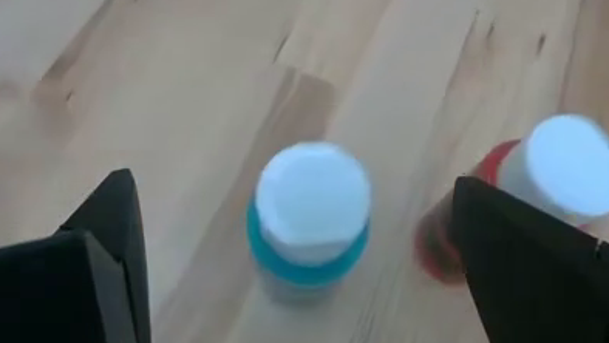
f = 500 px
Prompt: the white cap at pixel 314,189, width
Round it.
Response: 1 in.

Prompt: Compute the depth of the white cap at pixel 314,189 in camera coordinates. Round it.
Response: 5 in.

